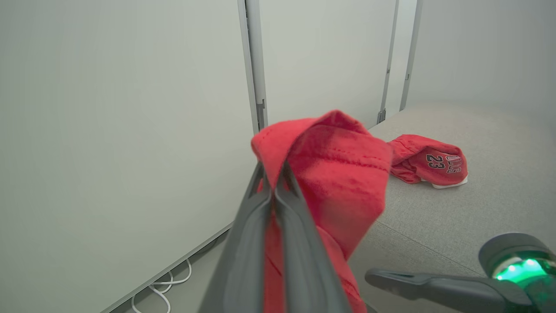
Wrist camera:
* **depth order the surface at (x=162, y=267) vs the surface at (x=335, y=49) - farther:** The surface at (x=335, y=49)
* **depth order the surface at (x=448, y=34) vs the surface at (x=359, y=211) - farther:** The surface at (x=448, y=34)
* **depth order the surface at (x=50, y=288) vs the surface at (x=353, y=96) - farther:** The surface at (x=353, y=96)
